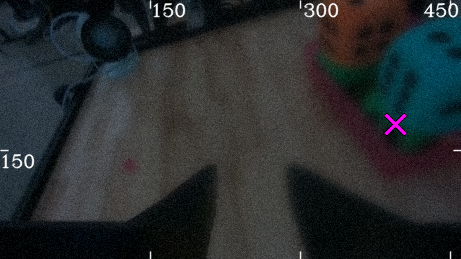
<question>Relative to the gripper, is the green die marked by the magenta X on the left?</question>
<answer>No.</answer>
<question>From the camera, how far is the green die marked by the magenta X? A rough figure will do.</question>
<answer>262 millimeters.</answer>
